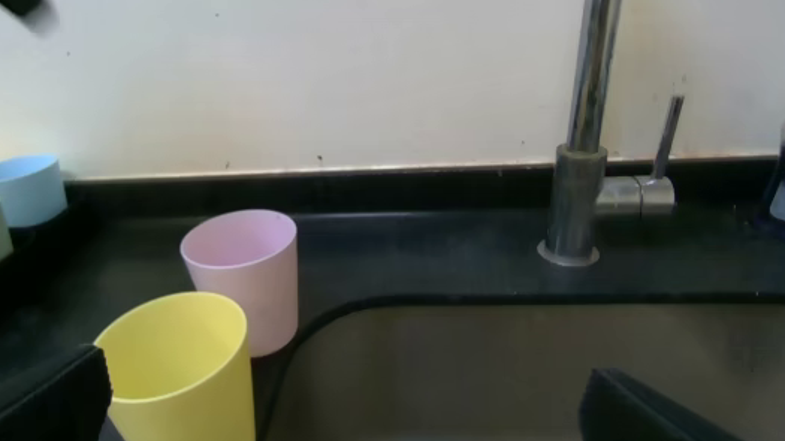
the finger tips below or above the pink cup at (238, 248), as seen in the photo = below
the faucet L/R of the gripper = right
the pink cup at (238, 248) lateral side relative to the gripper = left
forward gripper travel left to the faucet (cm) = 26.7
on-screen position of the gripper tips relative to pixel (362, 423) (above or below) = above
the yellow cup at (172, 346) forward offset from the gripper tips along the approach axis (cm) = 12.5
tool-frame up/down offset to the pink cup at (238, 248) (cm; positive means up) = -11.6
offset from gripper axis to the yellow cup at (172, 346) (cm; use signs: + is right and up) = [-9.7, -11.8]
